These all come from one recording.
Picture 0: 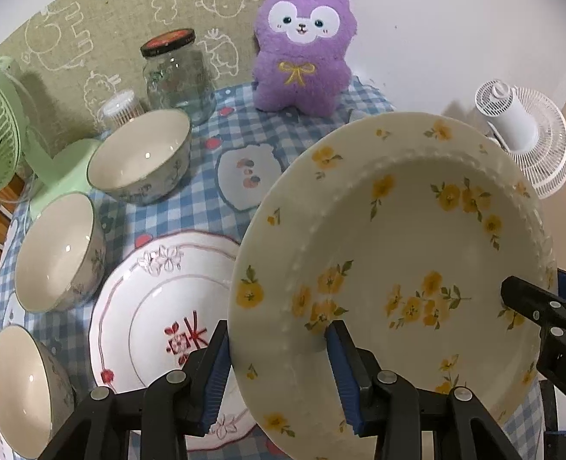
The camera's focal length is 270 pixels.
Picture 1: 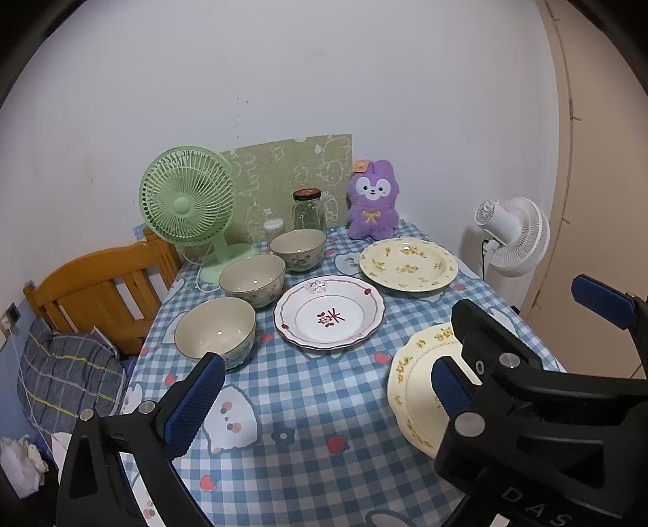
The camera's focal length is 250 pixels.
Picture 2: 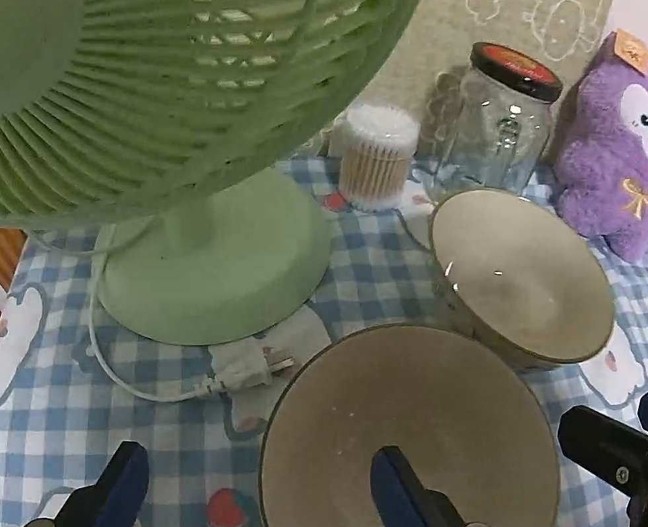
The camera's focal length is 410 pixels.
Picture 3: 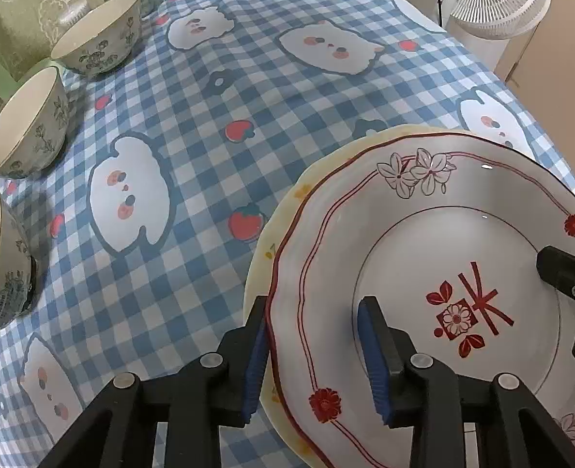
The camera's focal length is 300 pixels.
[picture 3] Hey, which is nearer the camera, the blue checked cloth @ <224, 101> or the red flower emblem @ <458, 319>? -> It's the red flower emblem.
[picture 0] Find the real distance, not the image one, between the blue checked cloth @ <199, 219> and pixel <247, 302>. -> Estimated: 18.1 cm.
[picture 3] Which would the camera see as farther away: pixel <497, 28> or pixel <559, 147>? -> Pixel <559, 147>.
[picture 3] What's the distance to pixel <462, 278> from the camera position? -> Estimated at 12.4 cm.
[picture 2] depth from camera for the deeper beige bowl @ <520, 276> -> Depth: 25.5 cm.
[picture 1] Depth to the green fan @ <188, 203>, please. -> It's roughly 39.7 cm from the lens.
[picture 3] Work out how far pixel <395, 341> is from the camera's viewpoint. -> Close to 8.6 cm.
